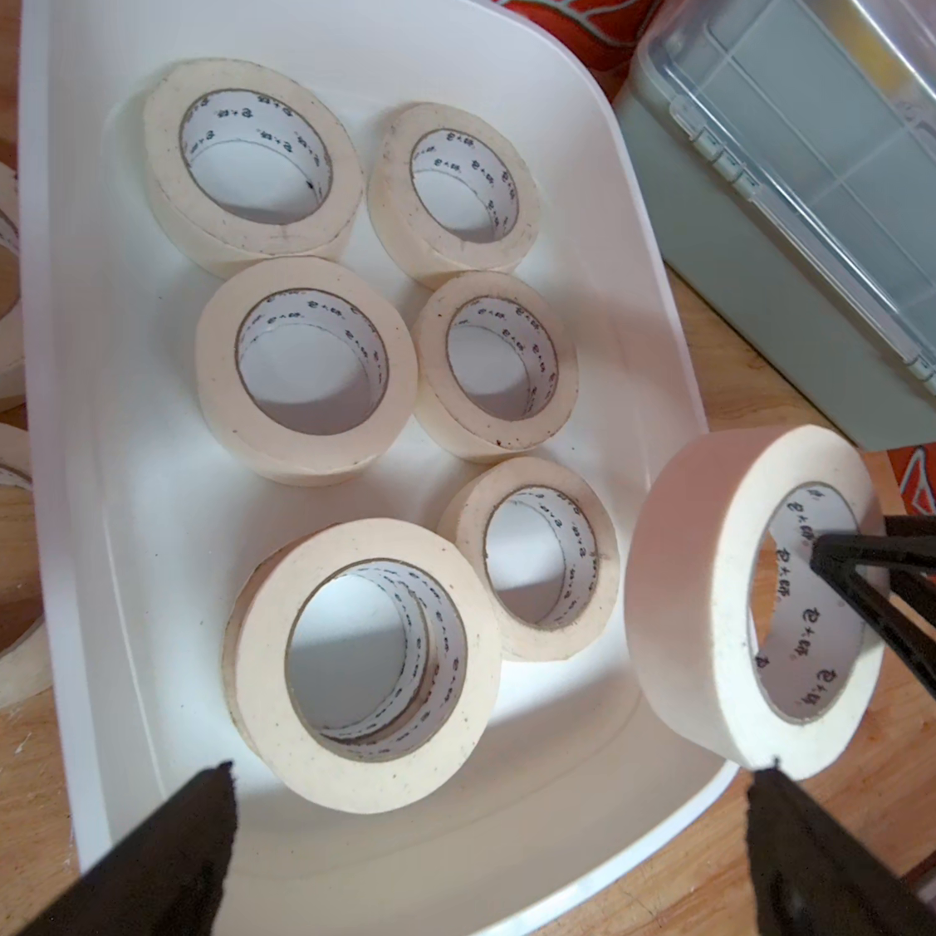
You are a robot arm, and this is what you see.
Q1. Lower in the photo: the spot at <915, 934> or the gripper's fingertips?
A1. the spot at <915, 934>

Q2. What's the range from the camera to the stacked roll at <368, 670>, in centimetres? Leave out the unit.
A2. 30.6

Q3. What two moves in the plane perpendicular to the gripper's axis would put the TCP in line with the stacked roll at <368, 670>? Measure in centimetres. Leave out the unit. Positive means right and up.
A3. -6.2, -13.8

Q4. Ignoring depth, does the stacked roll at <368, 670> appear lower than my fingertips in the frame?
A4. no

